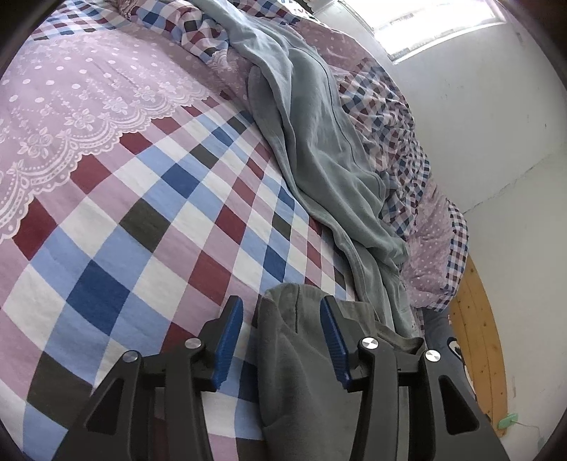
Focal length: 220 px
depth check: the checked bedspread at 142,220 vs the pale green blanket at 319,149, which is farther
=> the pale green blanket
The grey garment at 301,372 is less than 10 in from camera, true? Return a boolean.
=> true
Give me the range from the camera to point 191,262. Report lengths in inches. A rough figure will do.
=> 5 in
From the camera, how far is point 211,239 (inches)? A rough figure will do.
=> 5 in
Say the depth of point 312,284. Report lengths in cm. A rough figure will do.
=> 21 cm
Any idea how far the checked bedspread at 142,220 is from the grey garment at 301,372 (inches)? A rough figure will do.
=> 5 in
